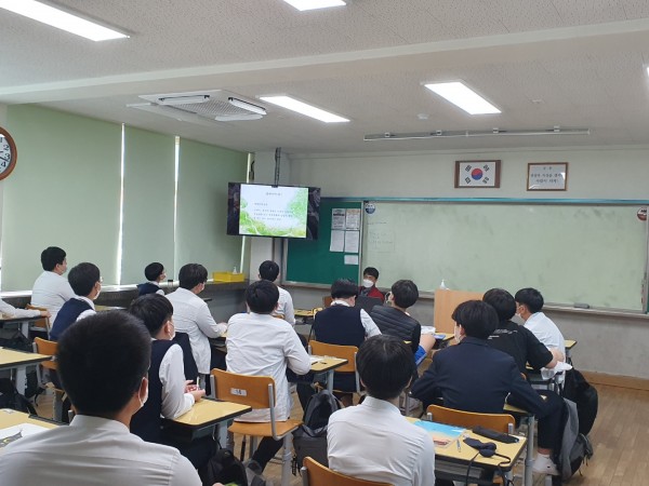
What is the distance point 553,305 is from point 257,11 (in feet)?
18.2

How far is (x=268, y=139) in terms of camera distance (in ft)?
26.4

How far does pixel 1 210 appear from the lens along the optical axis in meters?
6.14

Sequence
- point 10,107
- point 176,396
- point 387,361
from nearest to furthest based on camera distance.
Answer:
point 387,361 → point 176,396 → point 10,107

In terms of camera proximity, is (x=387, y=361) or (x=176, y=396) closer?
(x=387, y=361)

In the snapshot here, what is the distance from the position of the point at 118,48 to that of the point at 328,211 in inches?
198

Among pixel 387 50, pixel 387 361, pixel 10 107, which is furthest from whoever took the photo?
pixel 10 107

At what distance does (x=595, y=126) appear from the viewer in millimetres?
6266

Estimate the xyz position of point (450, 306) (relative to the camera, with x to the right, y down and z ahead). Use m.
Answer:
(1.51, 0.76, 7.41)

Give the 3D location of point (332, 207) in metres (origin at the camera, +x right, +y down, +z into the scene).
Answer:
(0.12, -0.51, 8.93)

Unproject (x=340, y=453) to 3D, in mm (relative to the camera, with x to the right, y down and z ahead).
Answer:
(53, 706, 2070)

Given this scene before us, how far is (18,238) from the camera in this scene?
6312mm

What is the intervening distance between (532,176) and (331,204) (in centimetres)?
281

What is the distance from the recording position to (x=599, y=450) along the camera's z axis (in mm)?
4883

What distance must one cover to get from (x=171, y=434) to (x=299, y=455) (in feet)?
2.02

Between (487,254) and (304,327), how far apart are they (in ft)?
9.63

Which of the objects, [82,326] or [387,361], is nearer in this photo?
[82,326]

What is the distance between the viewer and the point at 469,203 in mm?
8047

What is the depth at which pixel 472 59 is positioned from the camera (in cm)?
390

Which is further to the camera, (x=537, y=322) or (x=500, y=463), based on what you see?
(x=537, y=322)

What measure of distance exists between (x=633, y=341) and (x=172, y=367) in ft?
20.6

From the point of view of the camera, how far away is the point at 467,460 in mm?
2346

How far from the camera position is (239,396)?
3426 mm
